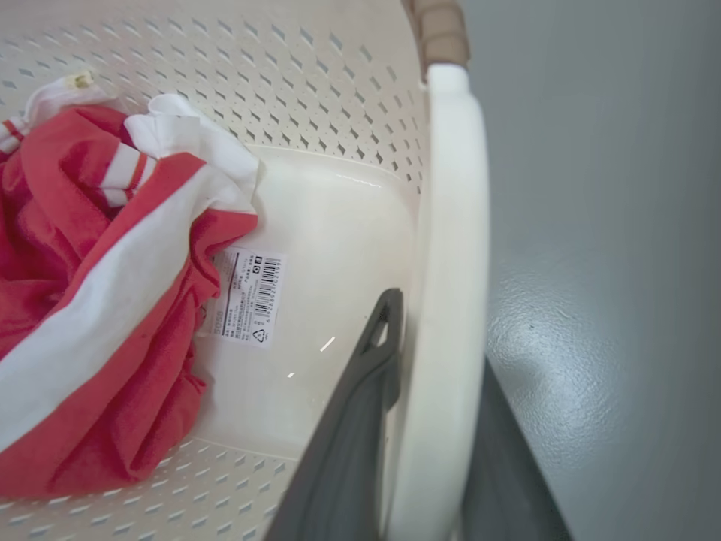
I'd like the distance from the camera to pixel (164, 216). ~174 mm
Is pixel (565, 222) more than 400 mm from where the picture was taken? Yes or no? no
Kindly provide the distance between pixel (627, 492) and pixel (76, 374). ~289 mm
pixel (278, 363) further from lens than pixel (34, 254)
Yes or no? yes
Looking at this photo, what's the depth of pixel (76, 374)? ~166 mm
How far is pixel (506, 120) from me, looking through this camera? ~227 mm
Pixel (506, 120) is how far from pixel (278, 363)? ~211 mm
Quick one: depth of pixel (627, 492)? ~193 mm
